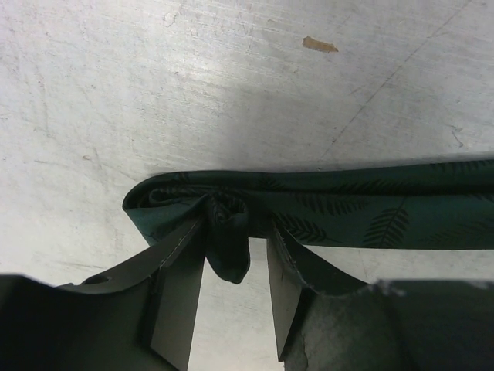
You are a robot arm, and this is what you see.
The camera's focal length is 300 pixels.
Q1. Sideways distance, fingertips to the dark green leaf-printed fabric necktie located at <371, 216>?
A1. Something like 6.2 cm right.

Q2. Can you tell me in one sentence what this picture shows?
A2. A dark gripper is over a long strip of dark green, leaf-patterned fabric that is folded and bunched at one end on a scuffed, pale surface.

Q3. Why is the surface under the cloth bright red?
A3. It isn't red; it's pale grey or white.

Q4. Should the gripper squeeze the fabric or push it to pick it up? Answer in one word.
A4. Squeeze

